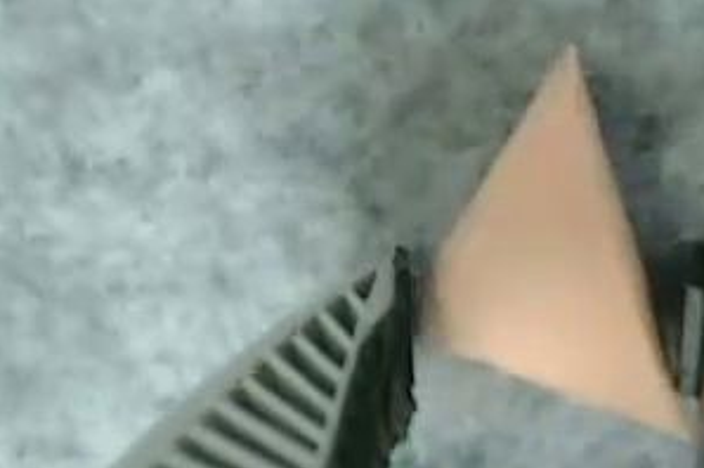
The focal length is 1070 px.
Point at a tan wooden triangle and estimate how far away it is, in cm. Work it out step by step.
Location: (551, 221)
Edges: (428, 299), (635, 239)
Size in pixels = √((635 - 428)² + (299 - 239)²) = 216 px
Real size ≈ 2.5 cm
Depth = focal length × real size / size in pixels = 1070 × 2.5 / 216 = 12.4 cm
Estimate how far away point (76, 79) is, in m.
0.116
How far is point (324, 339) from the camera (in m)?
0.110
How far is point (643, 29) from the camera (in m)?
0.114
